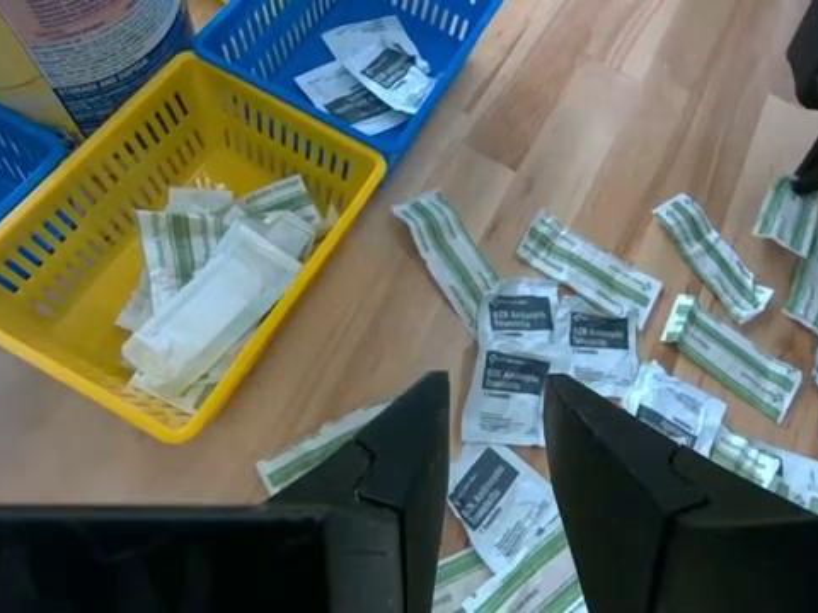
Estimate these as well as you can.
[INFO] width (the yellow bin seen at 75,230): 11.7 cm.
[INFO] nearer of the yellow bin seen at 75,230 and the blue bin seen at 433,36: The yellow bin.
